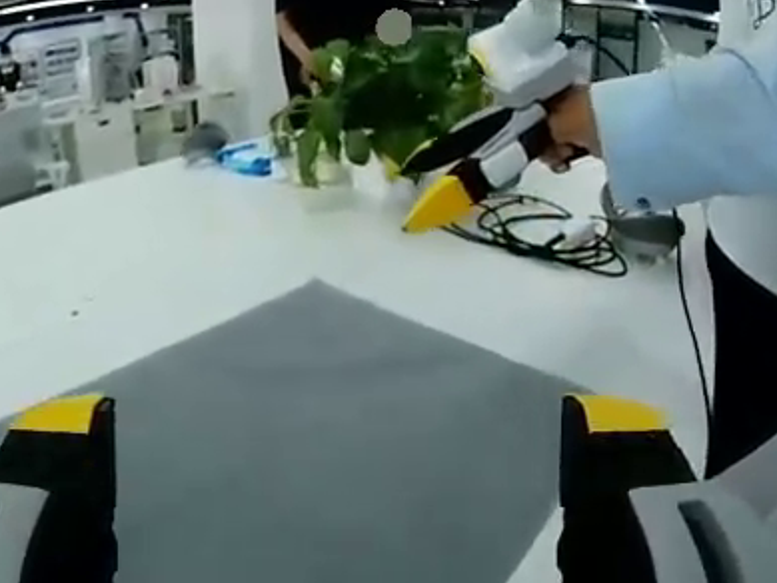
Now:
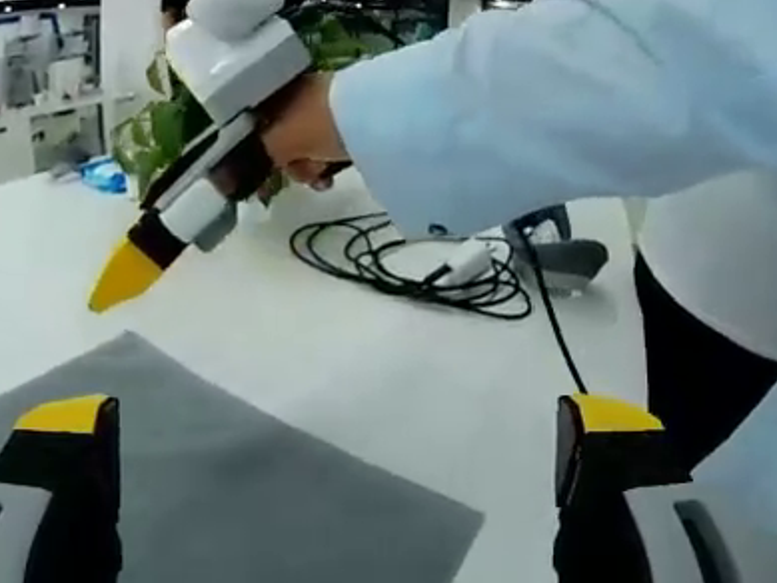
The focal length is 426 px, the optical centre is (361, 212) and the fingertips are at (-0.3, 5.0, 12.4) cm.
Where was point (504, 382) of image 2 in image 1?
[612, 319]
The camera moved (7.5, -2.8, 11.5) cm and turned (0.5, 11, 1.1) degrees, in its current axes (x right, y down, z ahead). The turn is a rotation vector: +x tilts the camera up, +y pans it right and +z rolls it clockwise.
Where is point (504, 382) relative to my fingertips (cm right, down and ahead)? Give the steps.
Same point in image 1: (612, 319)
Lens distortion: noticeable, but triangulation still works here
Corrected for the turn = (612, 319) rotated by (-0.5, -11, -1.1) degrees = (514, 310)
Shift in y = 310 - 382 = -72 px
Pixels from centre = 310 - 212 = 98 px
Depth = (focal length * move down - pixels from centre * move ahead) / shift = (426 * (-2.8) - 98 * 11.5) / (-72) = (-1192.8 - 1127) / (-72) = -2319.8 / (-72) = 32.2 cm
Right of the camera ~ 12.0 cm
Down from the camera ~ 14.3 cm
From the fingertips = (right, down, depth) - fingertips = (12.0, 14.3, 32.2) - (-0.3, 5.0, 12.4) = (12.3, 9.3, 19.8) cm
Between the fingers? no
